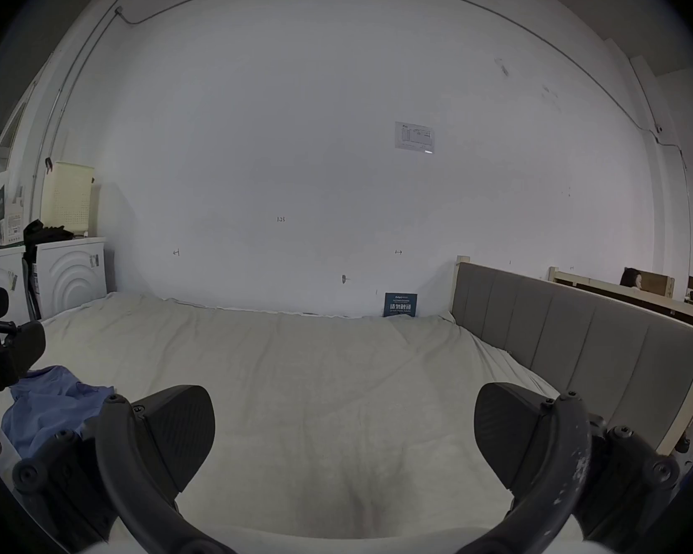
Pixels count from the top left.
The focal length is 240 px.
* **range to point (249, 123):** 104.3 cm
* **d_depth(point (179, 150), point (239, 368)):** 44.3 cm
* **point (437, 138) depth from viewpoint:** 110.0 cm
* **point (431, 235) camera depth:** 119.0 cm
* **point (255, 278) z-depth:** 118.2 cm
